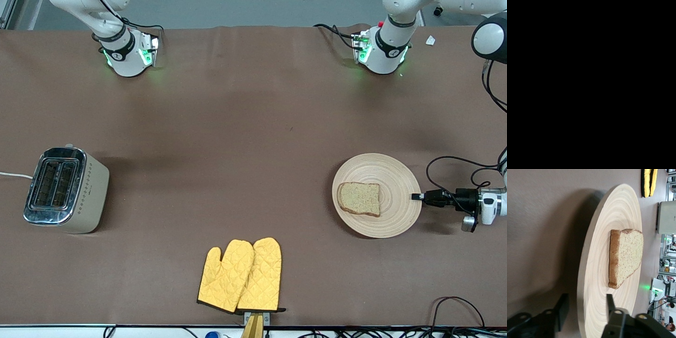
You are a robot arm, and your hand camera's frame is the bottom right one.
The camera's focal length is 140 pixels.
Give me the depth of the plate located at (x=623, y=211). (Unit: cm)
about 26.7 cm

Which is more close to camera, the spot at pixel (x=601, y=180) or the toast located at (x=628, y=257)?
the spot at pixel (x=601, y=180)

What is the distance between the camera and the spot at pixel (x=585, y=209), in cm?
about 21.2 cm

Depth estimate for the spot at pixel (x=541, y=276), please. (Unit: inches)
about 5.9 in

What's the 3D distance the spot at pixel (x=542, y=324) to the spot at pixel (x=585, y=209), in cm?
about 16.7 cm

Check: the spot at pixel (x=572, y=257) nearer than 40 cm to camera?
yes

